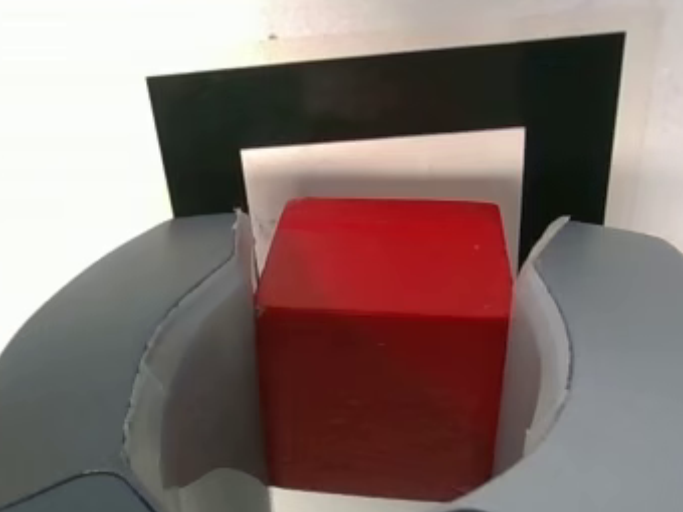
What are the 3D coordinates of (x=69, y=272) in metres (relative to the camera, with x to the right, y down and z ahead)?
(-0.068, 0.004, 0.191)

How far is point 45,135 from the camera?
17.3cm

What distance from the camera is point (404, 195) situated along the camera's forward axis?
0.588 ft

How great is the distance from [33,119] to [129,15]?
33 mm

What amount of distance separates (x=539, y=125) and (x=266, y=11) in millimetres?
62

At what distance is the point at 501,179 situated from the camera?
0.18 metres

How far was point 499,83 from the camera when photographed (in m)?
0.17

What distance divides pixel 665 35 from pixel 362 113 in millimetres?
60

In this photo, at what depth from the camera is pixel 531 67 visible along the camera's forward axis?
165 mm

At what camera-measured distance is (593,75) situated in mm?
166

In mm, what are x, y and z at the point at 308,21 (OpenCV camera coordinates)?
(-7, -47, 160)

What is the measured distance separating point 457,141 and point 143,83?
0.224ft

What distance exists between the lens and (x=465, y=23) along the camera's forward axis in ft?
0.53

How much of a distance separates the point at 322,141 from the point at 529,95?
0.04 meters

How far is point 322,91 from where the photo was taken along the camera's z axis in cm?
16.8

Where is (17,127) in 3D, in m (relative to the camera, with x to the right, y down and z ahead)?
(-0.073, -0.029, 0.172)

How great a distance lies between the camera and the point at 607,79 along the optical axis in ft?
0.55

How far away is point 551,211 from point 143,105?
9.3 cm
